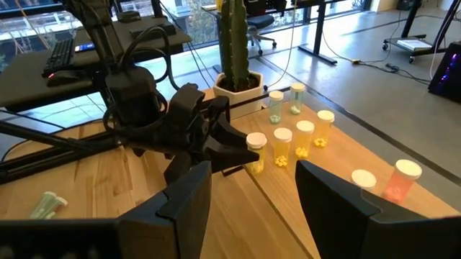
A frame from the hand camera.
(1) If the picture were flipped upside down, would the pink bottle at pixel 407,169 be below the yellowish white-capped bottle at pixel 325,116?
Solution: No.
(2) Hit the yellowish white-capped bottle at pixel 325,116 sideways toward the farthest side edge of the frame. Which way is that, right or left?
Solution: Left.
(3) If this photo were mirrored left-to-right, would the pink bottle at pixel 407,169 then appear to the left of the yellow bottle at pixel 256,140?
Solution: Yes.
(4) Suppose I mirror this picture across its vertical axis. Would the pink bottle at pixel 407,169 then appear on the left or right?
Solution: Left.
